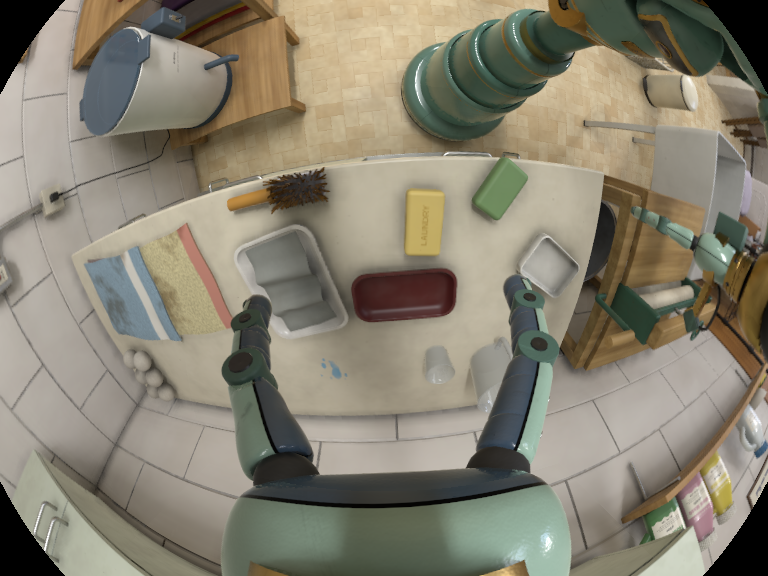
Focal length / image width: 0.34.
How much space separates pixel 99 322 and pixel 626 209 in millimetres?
1631

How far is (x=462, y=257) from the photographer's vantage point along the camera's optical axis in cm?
41.6

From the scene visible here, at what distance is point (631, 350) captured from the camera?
24.09 inches

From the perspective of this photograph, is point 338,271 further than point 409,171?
Yes

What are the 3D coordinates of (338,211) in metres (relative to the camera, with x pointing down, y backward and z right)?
(-0.115, -0.375, -0.069)

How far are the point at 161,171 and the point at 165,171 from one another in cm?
2.9

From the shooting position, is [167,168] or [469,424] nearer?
[469,424]

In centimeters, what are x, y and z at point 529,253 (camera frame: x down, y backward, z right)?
(-5.9, -39.1, 24.8)

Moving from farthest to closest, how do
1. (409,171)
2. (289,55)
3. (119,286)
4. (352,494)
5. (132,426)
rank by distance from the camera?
(289,55) → (132,426) → (119,286) → (409,171) → (352,494)

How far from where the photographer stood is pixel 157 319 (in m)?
0.478

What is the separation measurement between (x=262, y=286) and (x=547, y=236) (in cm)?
50.2

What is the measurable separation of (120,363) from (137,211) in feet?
2.060

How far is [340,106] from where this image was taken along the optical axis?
987 mm

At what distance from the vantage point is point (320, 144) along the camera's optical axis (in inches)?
42.54

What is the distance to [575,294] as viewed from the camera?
1.500ft

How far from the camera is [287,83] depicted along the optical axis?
2.368 feet

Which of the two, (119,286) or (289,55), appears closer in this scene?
(119,286)

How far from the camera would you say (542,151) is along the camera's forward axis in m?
1.066

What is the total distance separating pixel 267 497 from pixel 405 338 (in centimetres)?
48.7

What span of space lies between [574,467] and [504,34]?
99.1cm

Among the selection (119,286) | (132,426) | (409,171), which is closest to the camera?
(409,171)

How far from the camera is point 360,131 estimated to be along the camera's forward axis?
3.461ft

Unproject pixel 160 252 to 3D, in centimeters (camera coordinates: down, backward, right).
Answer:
(-7.3, -39.0, -46.0)
